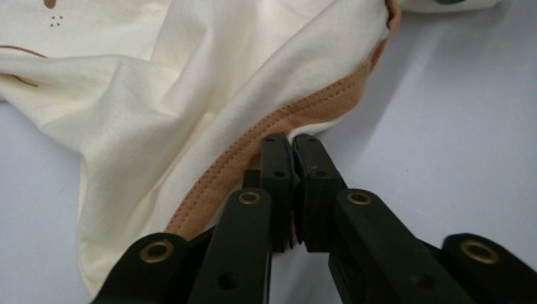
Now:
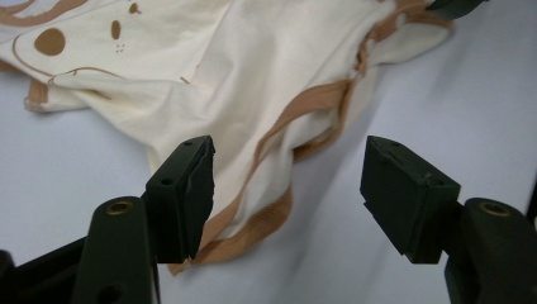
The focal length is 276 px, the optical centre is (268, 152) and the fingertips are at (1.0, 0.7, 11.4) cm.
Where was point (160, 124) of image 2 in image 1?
[96, 120]
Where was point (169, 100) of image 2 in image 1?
[113, 83]
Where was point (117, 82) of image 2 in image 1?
[37, 61]
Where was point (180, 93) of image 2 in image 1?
[132, 72]
